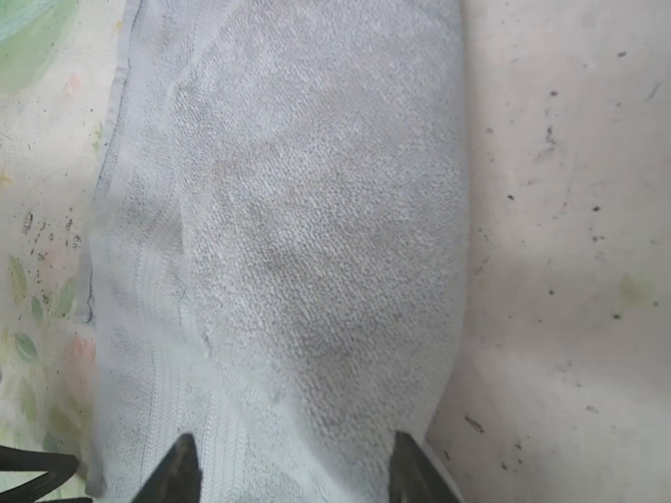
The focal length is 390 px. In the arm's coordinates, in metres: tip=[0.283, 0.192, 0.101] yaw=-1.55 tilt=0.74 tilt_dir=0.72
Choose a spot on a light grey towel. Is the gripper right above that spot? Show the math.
Light grey towel: at (279, 239)
Spot straight below the gripper: (393, 367)
Error right in the image ≈ -0.034 m
Error up in the image ≈ 0.053 m
Image right, in the arm's axes = (cos(yaw), sin(yaw)) = (cos(-1.55), sin(-1.55)) = (0.021, -1.000)
Image up, in the arm's axes = (-sin(yaw), cos(yaw)) = (1.000, 0.021)
Move = error right × image right + error up × image up = -0.034 × (0.021, -1.000) + 0.053 × (1.000, 0.021) = (0.052, 0.035) m
New position = tip + move = (0.283, 0.192) + (0.052, 0.035) = (0.335, 0.227) m
Distance to move = √(0.052² + 0.035²) = 0.063 m
Lined up (within 0.02 m)? 0.063 ≥ 0.02, so no
